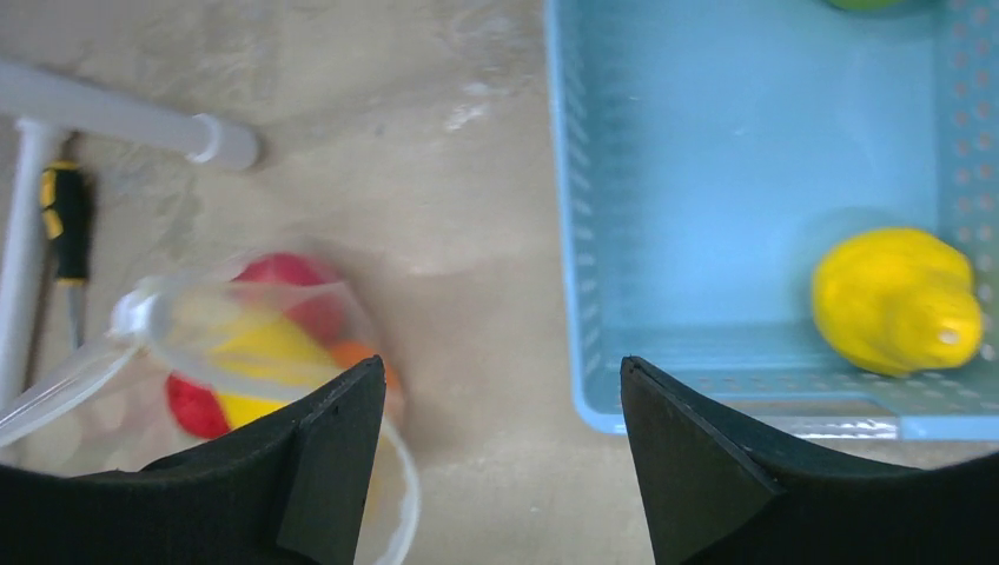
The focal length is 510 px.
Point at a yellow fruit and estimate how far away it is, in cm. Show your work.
Pixel: (898, 300)
Opposite edges: (883, 230), (907, 375)
Apparent span = sqrt((907 - 883)**2 + (375 - 230)**2) = 147 px
Real span ~ 7.3 cm
Distance = focal length * real span / apparent span = 510 * 7.3 / 147 = 25.3 cm
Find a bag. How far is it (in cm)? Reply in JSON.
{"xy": [253, 353], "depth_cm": 26.6}
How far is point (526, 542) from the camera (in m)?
0.36
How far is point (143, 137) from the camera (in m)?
0.31
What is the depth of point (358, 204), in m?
0.38
